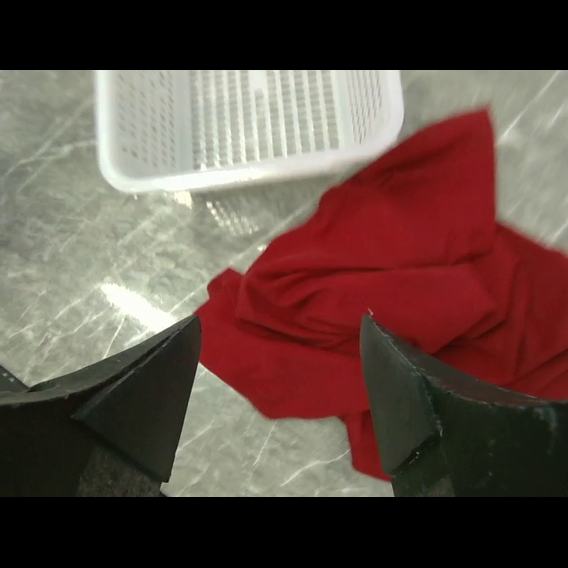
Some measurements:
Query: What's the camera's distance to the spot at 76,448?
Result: The camera is 2.6 in from the spot at 76,448.
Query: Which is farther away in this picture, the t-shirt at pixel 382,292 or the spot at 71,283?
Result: My answer is the spot at 71,283.
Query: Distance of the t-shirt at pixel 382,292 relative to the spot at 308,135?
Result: Approximately 8.5 in.
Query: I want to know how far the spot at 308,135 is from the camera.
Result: Somewhere near 15.6 in.
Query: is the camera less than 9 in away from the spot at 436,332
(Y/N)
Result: N
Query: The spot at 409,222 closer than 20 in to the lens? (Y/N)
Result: Y
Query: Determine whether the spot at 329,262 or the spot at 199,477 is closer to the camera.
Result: It looks like the spot at 329,262 is nearer.
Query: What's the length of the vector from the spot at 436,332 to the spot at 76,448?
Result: Somewhere around 10.8 in.
